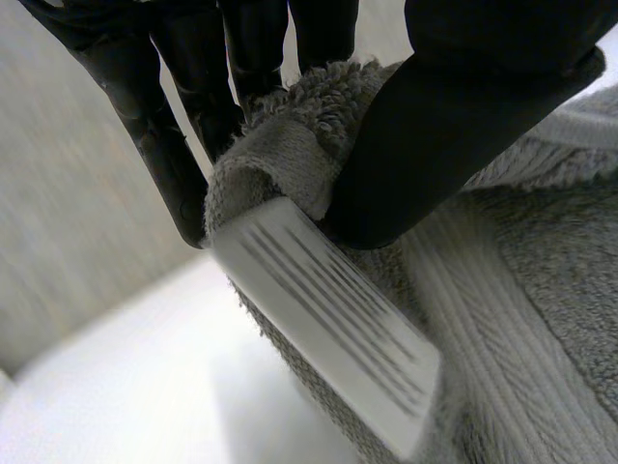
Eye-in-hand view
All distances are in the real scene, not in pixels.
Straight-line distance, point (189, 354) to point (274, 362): 118 millimetres.
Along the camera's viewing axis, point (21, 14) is 459 millimetres out.
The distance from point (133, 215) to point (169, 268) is 98 millimetres.
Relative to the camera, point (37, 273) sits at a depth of 525 millimetres.
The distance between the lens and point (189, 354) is 423 millimetres.
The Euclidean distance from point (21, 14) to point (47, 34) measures 29 millimetres.
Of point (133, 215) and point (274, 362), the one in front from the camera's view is point (274, 362).
